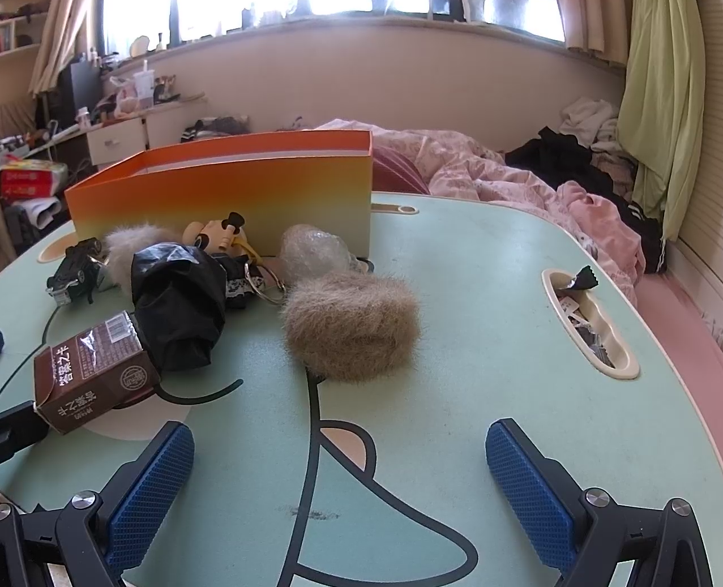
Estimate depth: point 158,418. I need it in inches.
about 4.5 inches

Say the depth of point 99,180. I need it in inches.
about 9.2 inches

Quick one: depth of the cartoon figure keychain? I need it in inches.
about 7.4 inches

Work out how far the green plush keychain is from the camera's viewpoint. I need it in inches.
not visible

